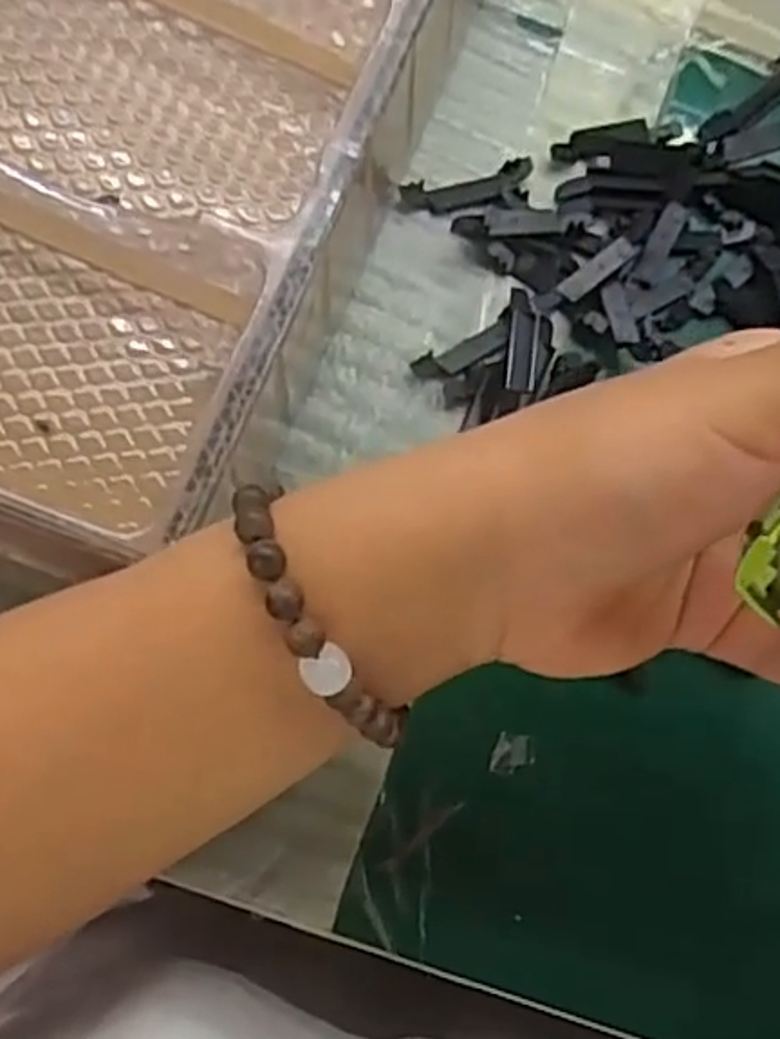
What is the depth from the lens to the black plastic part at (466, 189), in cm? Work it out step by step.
Opposite edges: (398, 203), (531, 172)
True size parallel to the image plane: about 4.1 cm
Size in the image = sqrt((531 - 398)^2 + (203 - 172)^2) = 137 px
Focal length: about 1000 px
Distance from the camera = focal length * true size / size in the image = 1000 * 4.1 / 137 = 29.9 cm
